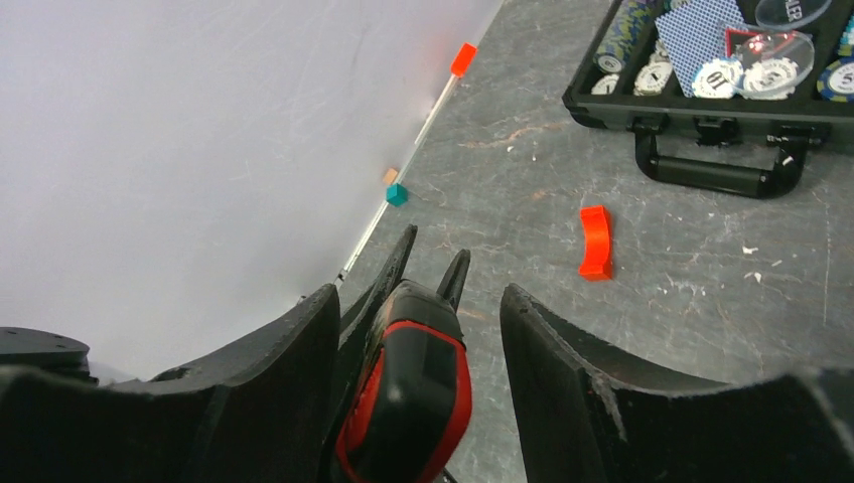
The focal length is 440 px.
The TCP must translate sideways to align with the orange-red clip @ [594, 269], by 0.174 meters to the right.
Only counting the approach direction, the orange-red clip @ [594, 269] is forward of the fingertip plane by 0.177 meters.
